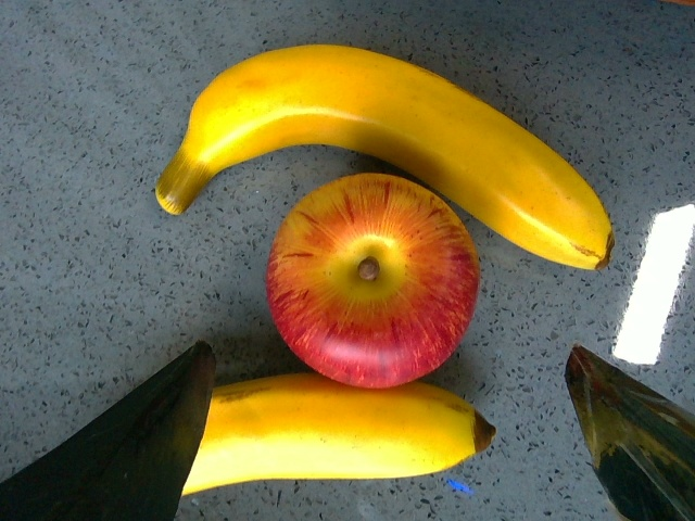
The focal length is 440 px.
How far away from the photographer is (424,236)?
133 millimetres

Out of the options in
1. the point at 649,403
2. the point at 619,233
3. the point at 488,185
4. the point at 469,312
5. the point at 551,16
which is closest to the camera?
the point at 649,403

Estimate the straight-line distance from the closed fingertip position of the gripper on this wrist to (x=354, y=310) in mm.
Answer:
30

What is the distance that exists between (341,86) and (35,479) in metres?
0.161

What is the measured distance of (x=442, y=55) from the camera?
8.59 inches

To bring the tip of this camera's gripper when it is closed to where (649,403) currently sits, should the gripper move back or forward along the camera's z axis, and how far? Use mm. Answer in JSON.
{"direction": "back", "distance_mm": 25}

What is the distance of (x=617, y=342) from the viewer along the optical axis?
0.615 ft

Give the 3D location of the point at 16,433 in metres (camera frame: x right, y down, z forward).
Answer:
(-0.151, 0.076, 0.196)

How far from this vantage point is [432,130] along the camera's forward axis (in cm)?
17.2

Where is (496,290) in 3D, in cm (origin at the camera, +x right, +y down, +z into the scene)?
(6.8, 1.1, 19.5)

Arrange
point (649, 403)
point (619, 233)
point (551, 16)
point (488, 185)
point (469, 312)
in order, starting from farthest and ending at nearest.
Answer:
1. point (551, 16)
2. point (619, 233)
3. point (488, 185)
4. point (469, 312)
5. point (649, 403)

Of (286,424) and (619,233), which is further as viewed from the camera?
(619,233)

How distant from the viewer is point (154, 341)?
19.9 centimetres

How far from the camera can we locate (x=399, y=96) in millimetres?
174

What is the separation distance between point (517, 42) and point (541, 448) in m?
0.193

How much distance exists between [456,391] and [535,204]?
0.085m

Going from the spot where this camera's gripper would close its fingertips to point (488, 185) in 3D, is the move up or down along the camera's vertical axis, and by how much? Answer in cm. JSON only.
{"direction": "up", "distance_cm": 5.3}

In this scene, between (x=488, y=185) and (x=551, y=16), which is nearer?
(x=488, y=185)

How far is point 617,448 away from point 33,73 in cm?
31.5

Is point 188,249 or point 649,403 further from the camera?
point 188,249

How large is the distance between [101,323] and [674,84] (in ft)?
0.976

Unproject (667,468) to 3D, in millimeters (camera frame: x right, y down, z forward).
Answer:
(52, 33, 70)

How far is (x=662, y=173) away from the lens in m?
0.199

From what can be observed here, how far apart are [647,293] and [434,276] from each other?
12.3cm

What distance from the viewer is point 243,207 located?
209 millimetres

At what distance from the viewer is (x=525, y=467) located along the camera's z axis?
0.589 ft

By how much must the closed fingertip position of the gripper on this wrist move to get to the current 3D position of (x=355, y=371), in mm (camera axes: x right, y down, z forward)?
(-6, 11, 31)
